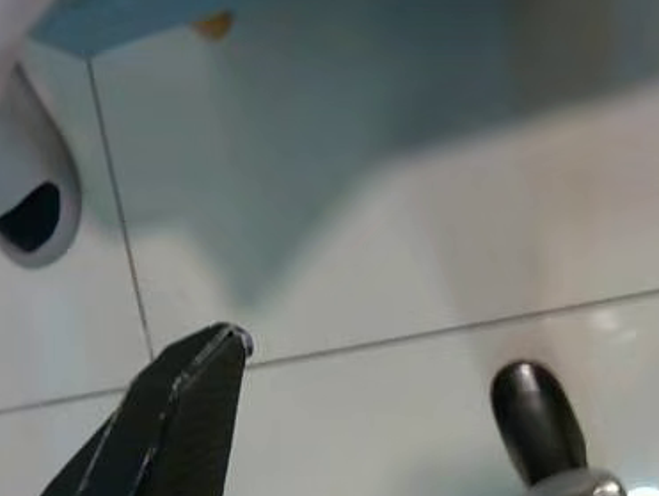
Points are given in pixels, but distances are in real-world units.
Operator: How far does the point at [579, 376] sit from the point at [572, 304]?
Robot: About 2.7 in.
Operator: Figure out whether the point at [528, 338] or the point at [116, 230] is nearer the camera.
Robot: The point at [528, 338].
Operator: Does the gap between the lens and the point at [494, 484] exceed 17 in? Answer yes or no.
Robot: Yes.
